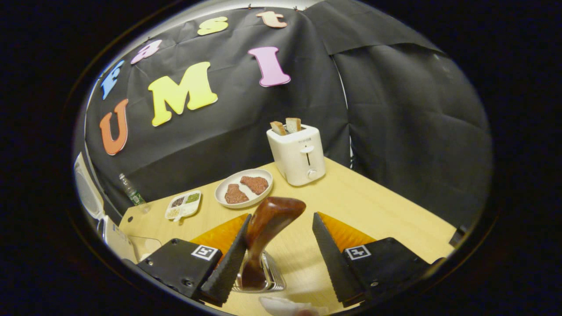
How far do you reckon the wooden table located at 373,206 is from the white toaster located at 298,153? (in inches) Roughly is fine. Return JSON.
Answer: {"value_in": 9}
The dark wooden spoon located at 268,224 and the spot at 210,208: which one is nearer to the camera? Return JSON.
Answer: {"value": "dark wooden spoon located at 268,224"}
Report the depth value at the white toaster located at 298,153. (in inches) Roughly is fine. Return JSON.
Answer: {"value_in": 14}
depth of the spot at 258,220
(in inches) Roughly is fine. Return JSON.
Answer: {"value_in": 4}
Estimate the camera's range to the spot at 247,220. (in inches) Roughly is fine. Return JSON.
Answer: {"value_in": 5}
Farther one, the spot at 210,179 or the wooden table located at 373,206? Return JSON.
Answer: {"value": "spot at 210,179"}
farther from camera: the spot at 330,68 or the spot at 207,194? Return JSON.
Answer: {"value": "spot at 330,68"}
